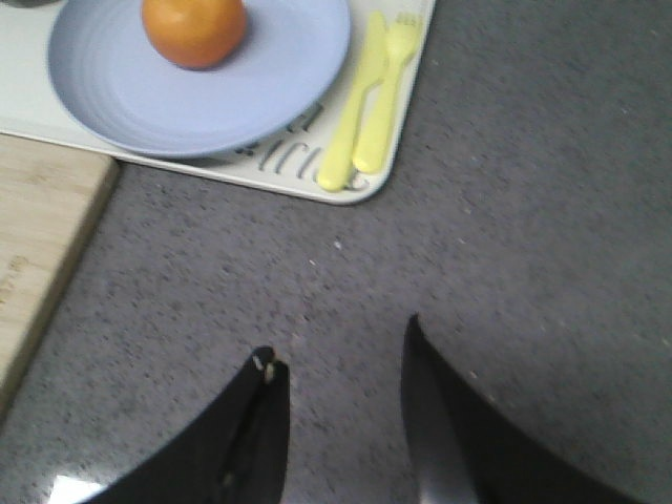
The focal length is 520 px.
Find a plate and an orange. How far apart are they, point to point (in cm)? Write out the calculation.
Plate: pixel (148, 105), depth ≈ 40.2 cm
Orange: pixel (194, 34), depth ≈ 36.7 cm
Offset in the image plane ≈ 6.1 cm
Depth offset = 40.2 - 36.7 = 3.5 cm
Distance = √(offset in the image plane² + depth offset²) = √(6.1² + 3.5²) = 7.0 cm
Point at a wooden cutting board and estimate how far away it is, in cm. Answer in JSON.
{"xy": [55, 186], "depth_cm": 36.4}
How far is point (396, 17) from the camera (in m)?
0.429
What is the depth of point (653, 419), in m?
0.303
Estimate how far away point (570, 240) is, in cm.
35.0
